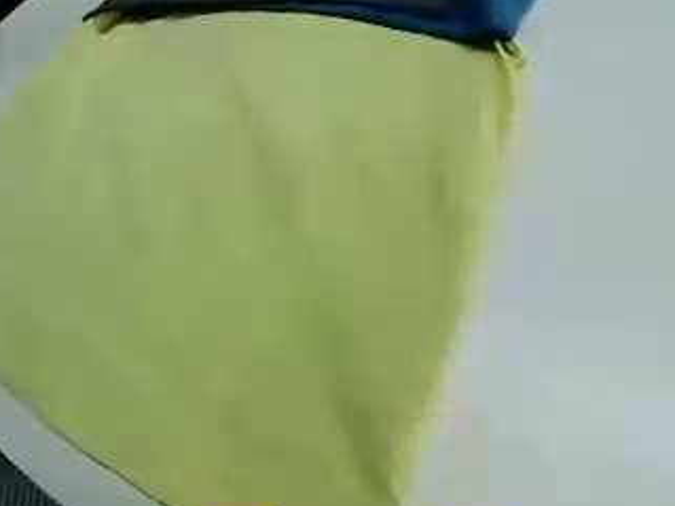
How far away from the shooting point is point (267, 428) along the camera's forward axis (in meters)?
0.130

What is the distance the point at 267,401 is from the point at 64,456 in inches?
3.43

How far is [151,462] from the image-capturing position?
129 mm

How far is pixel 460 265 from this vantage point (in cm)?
15.0

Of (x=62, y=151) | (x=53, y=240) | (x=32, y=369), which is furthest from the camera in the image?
(x=62, y=151)

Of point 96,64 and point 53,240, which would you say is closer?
point 53,240

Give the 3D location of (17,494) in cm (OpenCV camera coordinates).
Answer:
(-13.2, 9.1, 12.7)

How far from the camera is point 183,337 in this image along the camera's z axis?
15.1cm

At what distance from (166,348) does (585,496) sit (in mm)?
149

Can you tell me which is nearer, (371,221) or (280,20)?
(371,221)

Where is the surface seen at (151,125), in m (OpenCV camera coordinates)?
(-0.098, -0.070, 0.217)

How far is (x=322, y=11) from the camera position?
24.7cm

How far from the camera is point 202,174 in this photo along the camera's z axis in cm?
19.1

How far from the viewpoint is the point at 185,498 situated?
0.121 meters

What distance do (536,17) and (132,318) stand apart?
0.275 m

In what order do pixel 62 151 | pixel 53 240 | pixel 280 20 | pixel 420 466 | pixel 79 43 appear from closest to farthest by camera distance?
pixel 420 466, pixel 53 240, pixel 62 151, pixel 280 20, pixel 79 43

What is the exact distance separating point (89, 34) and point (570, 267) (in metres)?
0.376

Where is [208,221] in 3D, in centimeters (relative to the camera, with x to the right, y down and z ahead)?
(-5.2, -1.4, 17.6)

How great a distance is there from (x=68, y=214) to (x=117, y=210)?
0.033m

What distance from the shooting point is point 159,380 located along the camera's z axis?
0.144 m

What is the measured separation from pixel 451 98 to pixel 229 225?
0.375 feet

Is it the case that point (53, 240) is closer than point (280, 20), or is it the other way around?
point (53, 240)

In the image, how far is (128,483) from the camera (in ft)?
0.415
